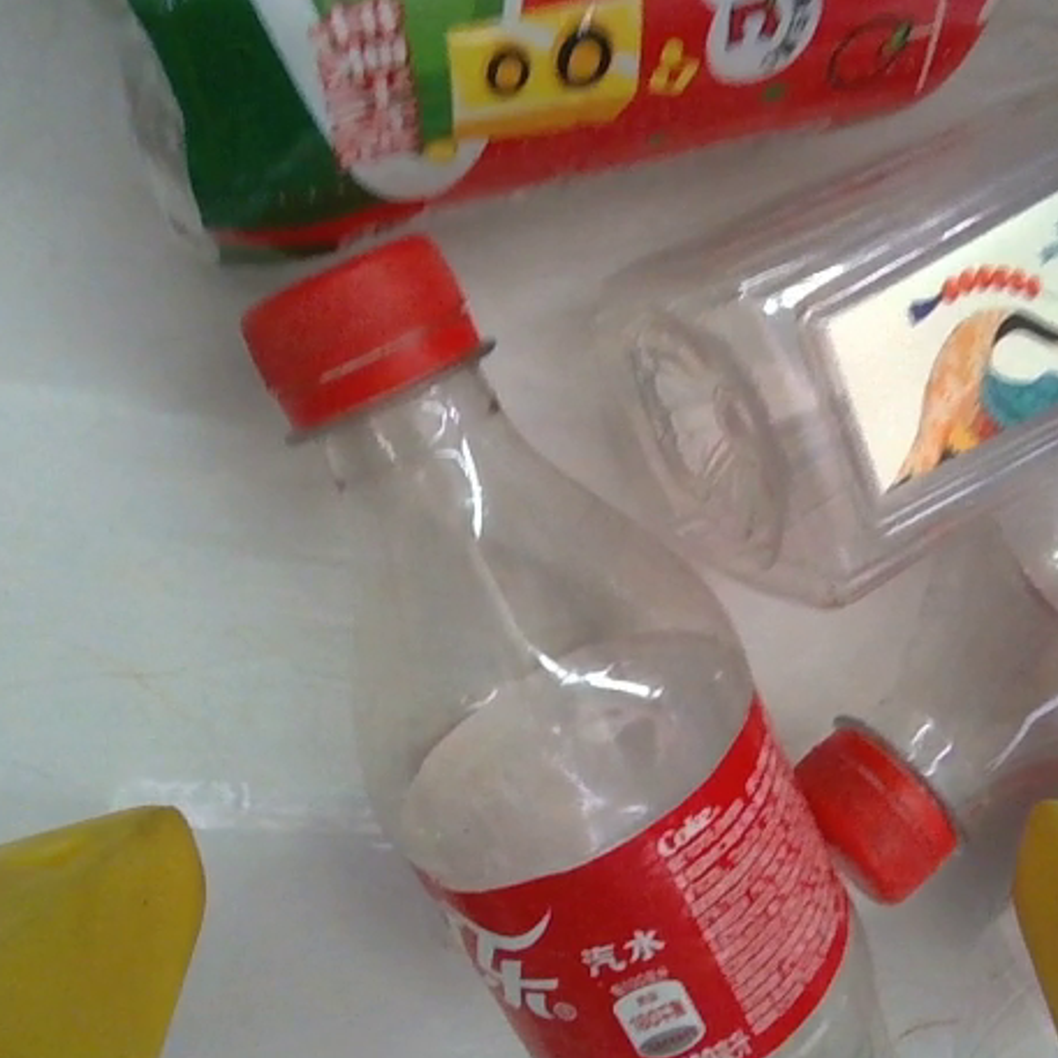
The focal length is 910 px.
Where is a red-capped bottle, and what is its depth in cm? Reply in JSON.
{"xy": [591, 813], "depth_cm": 12.0}
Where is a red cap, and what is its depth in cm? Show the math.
Location: (359, 329)
Opposite edges: (262, 376), (458, 287)
Apparent size = sqrt((458 - 262)^2 + (376 - 287)^2) = 215 px
Actual size ≈ 2.9 cm
Distance from the camera = focal length * actual size / apparent size = 910 * 2.9 / 215 = 12.3 cm
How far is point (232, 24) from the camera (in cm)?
9.2
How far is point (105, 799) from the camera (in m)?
0.153
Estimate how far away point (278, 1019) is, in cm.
16.9
